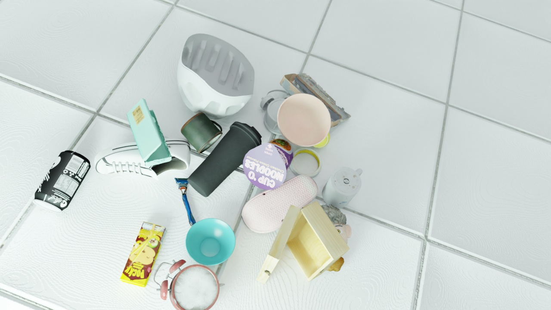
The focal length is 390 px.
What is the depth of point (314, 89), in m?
1.202
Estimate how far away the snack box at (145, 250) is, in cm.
96.5
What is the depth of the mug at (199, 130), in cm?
107.9
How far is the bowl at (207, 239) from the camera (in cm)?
98.4
